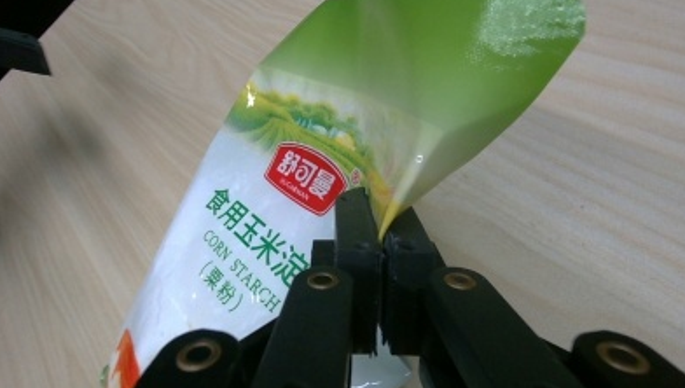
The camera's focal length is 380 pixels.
how far apart the bag seen at (254, 242) and the point at (491, 72)
0.107 metres.

the point at (593, 273) vs the point at (201, 338), which is further away
The point at (593, 273).

Can you tell how far the bag seen at (254, 242) is from the camera?
0.152 metres.

Can you tell how far the point at (388, 173) is from the camera?
0.096 metres.

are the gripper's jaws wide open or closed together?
they're closed together, pinching the packaging between them.

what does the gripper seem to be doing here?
it seems to be grabbing a packet of corn starch by its edge.

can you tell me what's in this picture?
a black gripper is pinching a green and white plastic bag of corn starch with chinese writing on it, over a light wood-grain surface.

